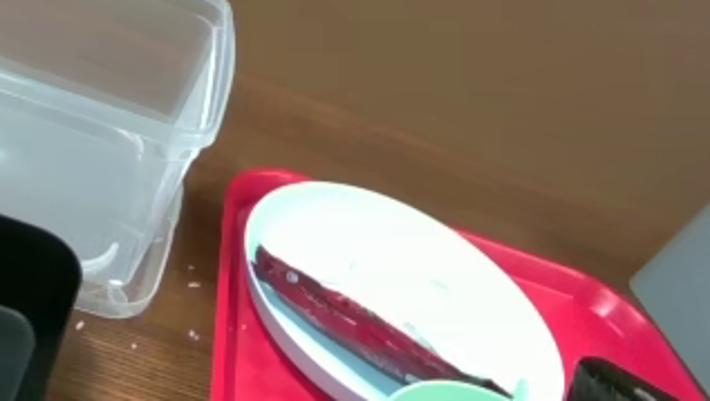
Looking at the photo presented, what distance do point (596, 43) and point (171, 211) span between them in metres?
0.400

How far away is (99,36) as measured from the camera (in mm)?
422

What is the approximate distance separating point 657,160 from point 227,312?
487 millimetres

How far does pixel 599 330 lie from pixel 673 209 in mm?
263

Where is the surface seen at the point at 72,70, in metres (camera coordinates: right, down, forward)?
(-0.180, -0.083, 0.438)

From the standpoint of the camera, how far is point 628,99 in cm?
66.3

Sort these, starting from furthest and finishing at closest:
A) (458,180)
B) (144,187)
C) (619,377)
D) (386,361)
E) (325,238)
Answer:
1. (458,180)
2. (325,238)
3. (144,187)
4. (386,361)
5. (619,377)

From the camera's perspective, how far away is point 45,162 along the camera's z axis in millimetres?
387

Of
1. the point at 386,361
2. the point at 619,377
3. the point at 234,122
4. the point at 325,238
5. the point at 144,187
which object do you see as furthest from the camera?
the point at 234,122

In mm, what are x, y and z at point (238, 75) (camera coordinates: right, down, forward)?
(-98, -105, 599)

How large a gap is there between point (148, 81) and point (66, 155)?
0.252 ft

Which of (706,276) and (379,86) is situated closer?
(706,276)

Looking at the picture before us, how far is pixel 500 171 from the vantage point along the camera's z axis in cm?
67.2

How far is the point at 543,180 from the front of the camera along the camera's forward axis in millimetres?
696

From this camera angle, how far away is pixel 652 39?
0.636m

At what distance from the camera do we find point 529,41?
2.051 feet

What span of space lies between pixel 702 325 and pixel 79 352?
0.412 metres

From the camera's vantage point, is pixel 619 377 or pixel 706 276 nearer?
pixel 619 377

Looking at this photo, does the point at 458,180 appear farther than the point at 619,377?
Yes

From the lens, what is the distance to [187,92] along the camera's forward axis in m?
0.430

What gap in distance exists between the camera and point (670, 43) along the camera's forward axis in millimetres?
639

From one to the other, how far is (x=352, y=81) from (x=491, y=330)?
264 millimetres

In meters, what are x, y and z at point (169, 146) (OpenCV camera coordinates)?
(-0.079, -0.023, 0.300)
